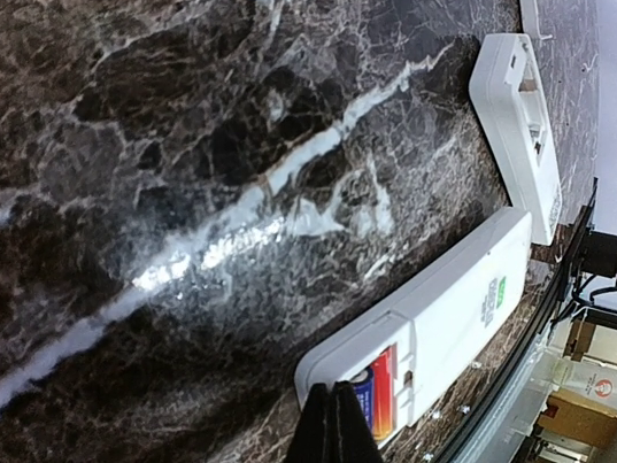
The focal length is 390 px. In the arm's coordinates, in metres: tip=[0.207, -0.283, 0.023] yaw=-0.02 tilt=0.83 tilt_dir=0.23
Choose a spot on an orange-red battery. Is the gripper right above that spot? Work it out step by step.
Orange-red battery: pixel (383, 364)
Going straight down, the gripper lands at: (298, 376)
Gap right in the picture ≈ 0.019 m
Gap up in the picture ≈ 0.000 m
Picture right, in the arm's axes = (cos(yaw), sin(yaw)) = (cos(-0.02), sin(-0.02)) = (1.000, -0.020)
Picture up, in the arm's axes = (-sin(yaw), cos(yaw)) = (0.020, 1.000)
Move = gap right * picture right + gap up * picture up = 0.019 * (1.000, -0.020) + 0.000 * (0.020, 1.000) = (0.019, 0.000) m
Goal = tip + move = (0.207, -0.283) + (0.019, 0.000) = (0.226, -0.283) m
Distance to move = sqrt(0.019^2 + 0.000^2) = 0.019 m
Lined up (within 0.02 m)? 0.019 < 0.02, so yes
